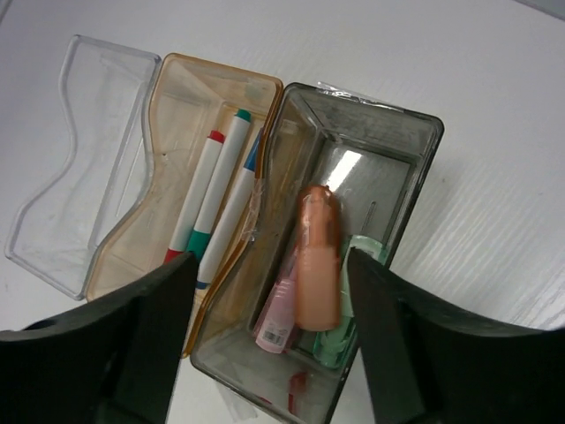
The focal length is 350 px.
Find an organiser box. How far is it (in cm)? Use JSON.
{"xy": [371, 113], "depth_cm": 17.3}
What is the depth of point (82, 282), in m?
0.299
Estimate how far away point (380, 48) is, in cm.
23.1
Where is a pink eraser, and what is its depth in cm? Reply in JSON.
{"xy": [275, 325], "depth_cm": 21.9}
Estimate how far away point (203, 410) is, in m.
0.252
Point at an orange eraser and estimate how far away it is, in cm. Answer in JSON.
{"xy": [318, 256], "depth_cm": 20.2}
